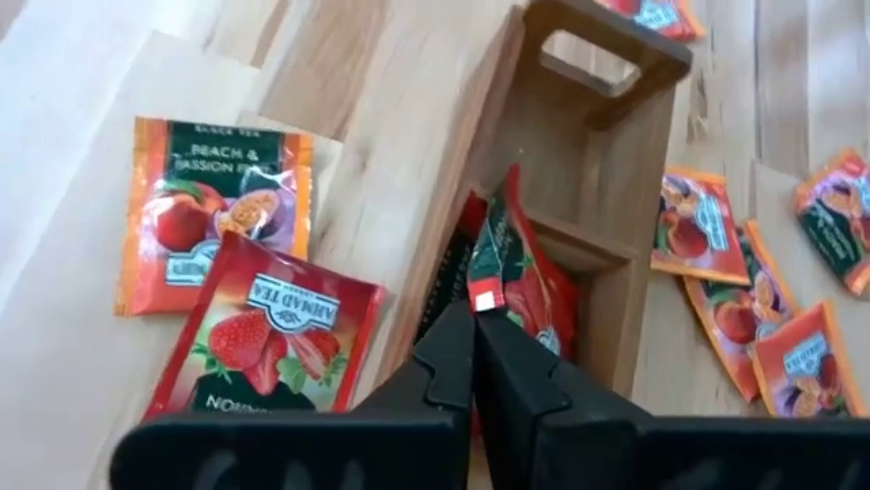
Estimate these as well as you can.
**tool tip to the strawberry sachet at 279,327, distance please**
0.088 metres

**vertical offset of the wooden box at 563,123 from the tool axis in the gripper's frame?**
0.040 metres up

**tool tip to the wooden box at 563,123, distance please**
0.138 metres

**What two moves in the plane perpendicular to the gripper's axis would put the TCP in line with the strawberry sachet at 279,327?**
0.069 metres left and 0.028 metres down

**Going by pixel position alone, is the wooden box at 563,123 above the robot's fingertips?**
yes

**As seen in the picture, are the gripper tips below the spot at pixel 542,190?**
yes

